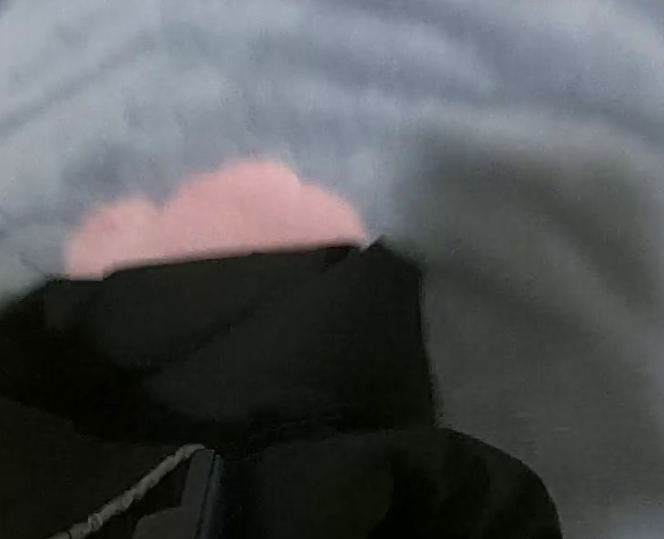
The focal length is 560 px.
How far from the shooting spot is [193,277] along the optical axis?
0.715ft

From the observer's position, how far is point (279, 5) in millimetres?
241

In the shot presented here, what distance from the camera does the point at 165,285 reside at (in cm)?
21.9

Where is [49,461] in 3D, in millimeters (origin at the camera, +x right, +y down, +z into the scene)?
(-73, 49, 126)

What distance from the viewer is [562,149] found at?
0.188m

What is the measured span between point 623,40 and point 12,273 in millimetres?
298

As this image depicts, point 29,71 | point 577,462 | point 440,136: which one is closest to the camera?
point 577,462

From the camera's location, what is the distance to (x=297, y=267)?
0.687 feet

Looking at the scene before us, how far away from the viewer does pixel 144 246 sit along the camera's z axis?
0.235 m

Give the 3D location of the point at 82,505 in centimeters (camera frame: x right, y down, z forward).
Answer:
(-6.1, 5.7, 11.8)

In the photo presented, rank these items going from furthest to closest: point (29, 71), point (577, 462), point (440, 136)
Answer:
point (29, 71) → point (440, 136) → point (577, 462)

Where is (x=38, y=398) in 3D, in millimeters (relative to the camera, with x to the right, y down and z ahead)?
(-127, 55, 215)

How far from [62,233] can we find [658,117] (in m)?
0.265

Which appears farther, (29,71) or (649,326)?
(29,71)

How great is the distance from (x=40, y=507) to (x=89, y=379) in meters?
0.101

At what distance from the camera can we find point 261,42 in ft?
0.787

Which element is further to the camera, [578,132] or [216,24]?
[216,24]

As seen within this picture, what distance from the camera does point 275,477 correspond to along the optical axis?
10.6cm

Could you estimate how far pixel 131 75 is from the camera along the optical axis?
10.23 inches

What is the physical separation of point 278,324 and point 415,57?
0.120 m

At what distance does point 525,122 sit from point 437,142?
35 millimetres

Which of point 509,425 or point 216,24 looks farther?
point 216,24

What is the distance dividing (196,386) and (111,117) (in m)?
0.150
